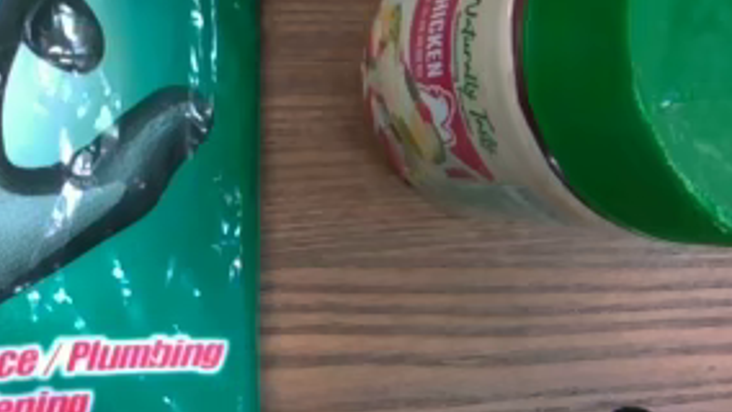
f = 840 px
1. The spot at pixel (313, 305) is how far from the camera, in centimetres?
19.5 cm
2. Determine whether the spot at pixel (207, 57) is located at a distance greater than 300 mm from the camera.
No
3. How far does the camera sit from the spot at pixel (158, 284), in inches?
6.5 in
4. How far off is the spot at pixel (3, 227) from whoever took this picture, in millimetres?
150 mm
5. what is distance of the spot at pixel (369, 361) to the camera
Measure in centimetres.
20.2 cm
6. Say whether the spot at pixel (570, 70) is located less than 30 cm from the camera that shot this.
Yes
